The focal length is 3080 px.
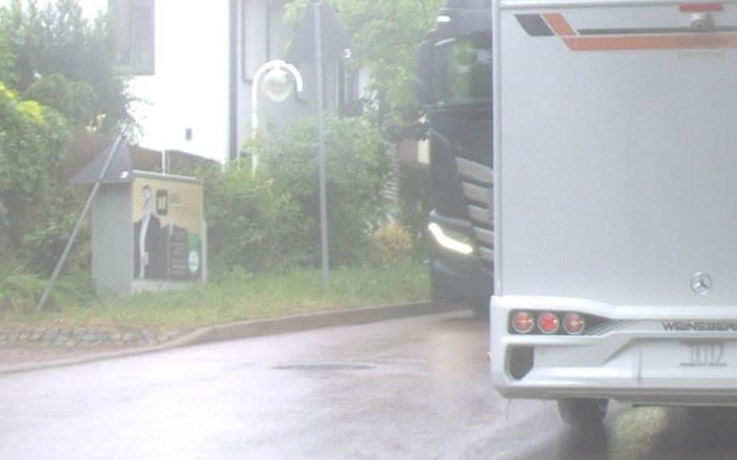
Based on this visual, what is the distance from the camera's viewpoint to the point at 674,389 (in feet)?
50.3

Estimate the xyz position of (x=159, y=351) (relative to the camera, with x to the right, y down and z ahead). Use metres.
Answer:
(-1.67, 0.97, 24.68)

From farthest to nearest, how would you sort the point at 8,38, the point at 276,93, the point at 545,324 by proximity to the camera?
1. the point at 276,93
2. the point at 8,38
3. the point at 545,324

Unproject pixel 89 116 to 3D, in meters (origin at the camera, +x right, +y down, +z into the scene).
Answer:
(-3.56, -1.44, 39.44)

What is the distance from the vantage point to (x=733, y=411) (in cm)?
1535

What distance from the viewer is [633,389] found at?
50.5 feet

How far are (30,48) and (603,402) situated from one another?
1095 inches

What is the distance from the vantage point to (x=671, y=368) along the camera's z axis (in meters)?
15.4

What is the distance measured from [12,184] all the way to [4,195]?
1.48 ft

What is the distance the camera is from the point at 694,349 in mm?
15314

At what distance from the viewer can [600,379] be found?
1546cm

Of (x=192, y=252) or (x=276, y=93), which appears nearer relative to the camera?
(x=192, y=252)

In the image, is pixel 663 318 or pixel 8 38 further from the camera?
pixel 8 38

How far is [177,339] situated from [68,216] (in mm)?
13527

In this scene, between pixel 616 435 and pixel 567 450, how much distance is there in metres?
1.76

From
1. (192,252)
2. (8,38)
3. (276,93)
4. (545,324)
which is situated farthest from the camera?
(276,93)

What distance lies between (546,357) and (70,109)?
2353 centimetres

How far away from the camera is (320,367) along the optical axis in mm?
22781

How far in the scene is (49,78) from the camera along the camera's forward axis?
143 feet

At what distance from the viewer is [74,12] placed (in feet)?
143

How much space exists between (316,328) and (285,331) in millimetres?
492

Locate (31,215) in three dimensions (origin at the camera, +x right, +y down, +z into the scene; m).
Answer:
(-3.99, -0.18, 36.66)
